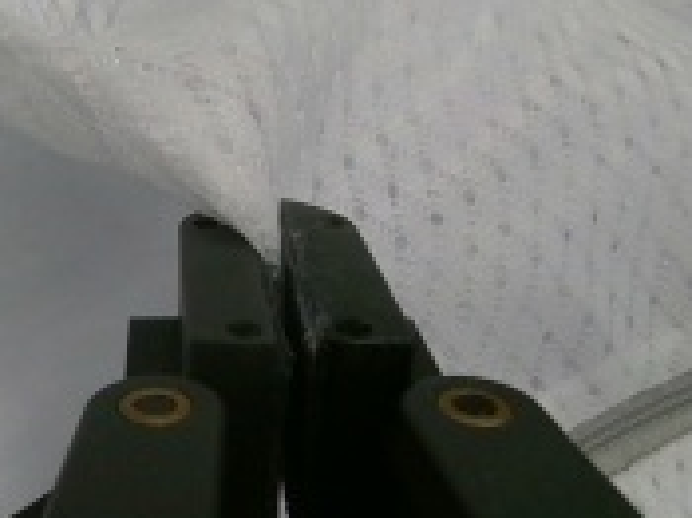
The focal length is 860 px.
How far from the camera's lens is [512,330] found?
169 millimetres

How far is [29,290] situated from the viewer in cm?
13.2

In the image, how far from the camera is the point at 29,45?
4.16 inches

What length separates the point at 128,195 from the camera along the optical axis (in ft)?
0.478

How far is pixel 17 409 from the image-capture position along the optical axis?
0.125 metres

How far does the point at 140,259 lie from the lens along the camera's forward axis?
0.473 feet

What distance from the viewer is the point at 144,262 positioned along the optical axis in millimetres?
145

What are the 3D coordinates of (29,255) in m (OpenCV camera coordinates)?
(-0.052, -0.001, 0.134)

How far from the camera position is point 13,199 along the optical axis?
136 mm

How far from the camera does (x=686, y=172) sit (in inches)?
7.25
